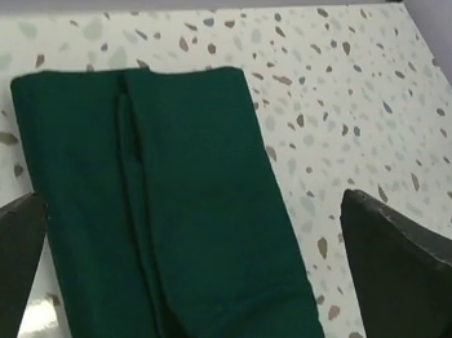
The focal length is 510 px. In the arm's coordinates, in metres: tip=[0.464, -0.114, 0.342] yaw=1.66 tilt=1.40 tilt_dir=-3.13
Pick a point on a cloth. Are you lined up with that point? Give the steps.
Cloth: pixel (185, 289)
Going straight down, the gripper lands at: (23, 333)
Error right in the picture ≈ 0.127 m
Error up in the picture ≈ 0.041 m
Picture right, in the arm's axes = (cos(yaw), sin(yaw)) = (cos(1.66), sin(1.66)) = (-0.089, 0.996)
Picture up, in the arm's axes = (-sin(yaw), cos(yaw)) = (-0.996, -0.089)
Move = error right × picture right + error up × picture up = 0.127 × (-0.089, 0.996) + 0.041 × (-0.996, -0.089) = (-0.052, 0.123) m
Goal = tip + move = (0.464, -0.114) + (-0.052, 0.123) = (0.412, 0.009) m
Distance to move = √((-0.052)² + 0.123²) = 0.134 m
Lined up (within 0.02 m)? 0.134 ≥ 0.02, so no
